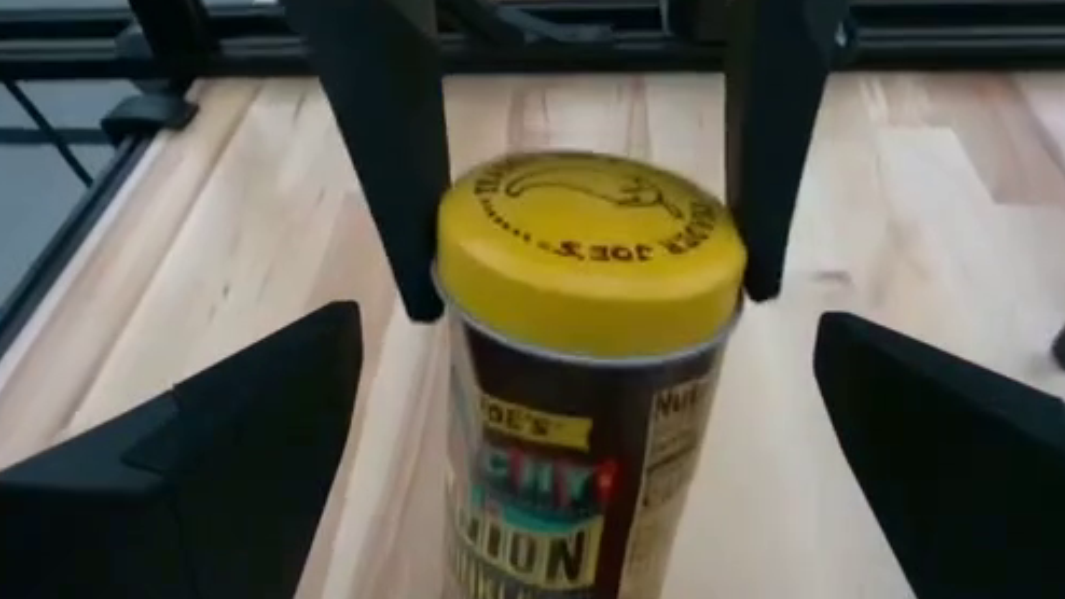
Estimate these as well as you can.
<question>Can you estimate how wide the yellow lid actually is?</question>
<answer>Maybe 0.04 m.</answer>
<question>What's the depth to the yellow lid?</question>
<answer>Maybe 0.10 m.</answer>
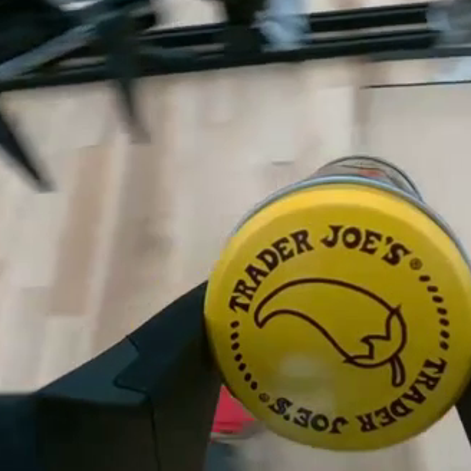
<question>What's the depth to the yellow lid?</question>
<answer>Maybe 0.08 m.</answer>
